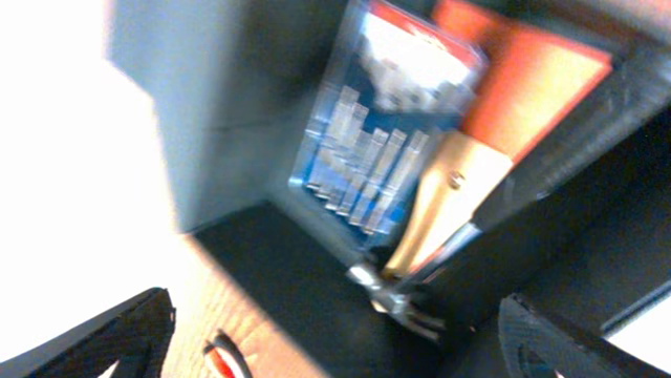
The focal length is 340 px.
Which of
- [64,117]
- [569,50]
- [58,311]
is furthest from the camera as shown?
[58,311]

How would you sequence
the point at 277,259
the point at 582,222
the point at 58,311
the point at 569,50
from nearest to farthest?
1. the point at 569,50
2. the point at 582,222
3. the point at 277,259
4. the point at 58,311

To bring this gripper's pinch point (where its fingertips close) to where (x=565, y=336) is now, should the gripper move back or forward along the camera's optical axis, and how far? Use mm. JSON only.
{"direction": "back", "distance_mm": 27}

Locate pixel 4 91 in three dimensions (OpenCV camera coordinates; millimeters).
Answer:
(-471, -137, 478)

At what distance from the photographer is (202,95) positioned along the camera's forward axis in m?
0.177

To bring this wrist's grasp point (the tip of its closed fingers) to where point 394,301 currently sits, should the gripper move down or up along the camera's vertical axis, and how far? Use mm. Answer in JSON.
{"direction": "down", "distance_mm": 38}

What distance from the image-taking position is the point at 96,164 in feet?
1.355

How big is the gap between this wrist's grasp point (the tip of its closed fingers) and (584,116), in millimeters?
94

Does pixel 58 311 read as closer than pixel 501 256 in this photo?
No

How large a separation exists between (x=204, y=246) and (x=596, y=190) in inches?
8.58

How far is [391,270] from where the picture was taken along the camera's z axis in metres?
0.220

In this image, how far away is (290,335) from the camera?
0.634 feet

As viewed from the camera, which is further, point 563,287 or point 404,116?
point 404,116

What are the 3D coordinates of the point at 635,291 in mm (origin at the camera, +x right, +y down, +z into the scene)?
(100, 34, 113)

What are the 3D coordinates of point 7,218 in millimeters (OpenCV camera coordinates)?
(-560, 50, 572)

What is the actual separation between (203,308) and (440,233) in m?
0.292

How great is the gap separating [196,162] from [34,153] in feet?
1.565

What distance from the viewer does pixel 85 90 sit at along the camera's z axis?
1.253ft

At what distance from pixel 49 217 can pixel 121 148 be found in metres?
0.281

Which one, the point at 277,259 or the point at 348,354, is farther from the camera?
the point at 277,259

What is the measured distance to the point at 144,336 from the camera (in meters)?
0.082

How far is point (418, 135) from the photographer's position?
0.181 metres

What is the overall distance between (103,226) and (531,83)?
50.4 centimetres

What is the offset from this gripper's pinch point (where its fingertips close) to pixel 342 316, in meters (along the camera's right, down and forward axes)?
(0.004, 0.047, 0.120)

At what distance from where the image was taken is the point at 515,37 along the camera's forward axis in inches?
5.96

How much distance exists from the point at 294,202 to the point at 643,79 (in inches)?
8.07

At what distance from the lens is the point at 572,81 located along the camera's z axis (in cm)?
14.4
